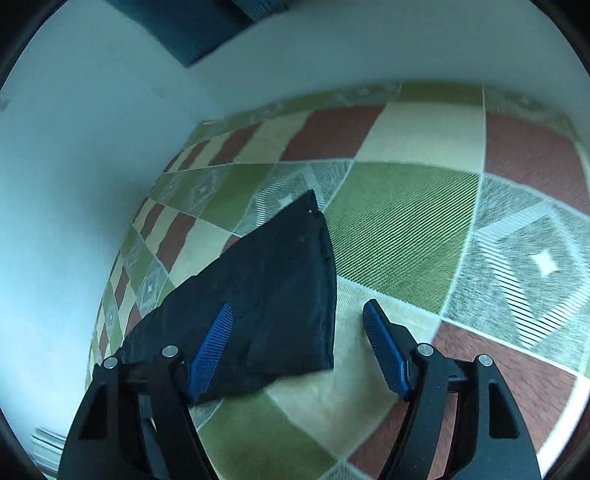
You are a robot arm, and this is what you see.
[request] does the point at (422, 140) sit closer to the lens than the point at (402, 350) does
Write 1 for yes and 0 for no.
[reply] 0
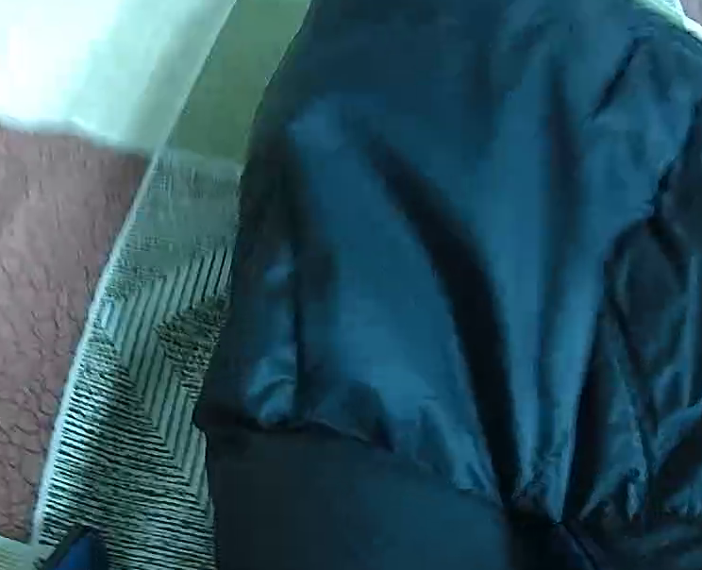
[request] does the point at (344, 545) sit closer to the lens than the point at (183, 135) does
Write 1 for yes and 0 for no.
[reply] 1
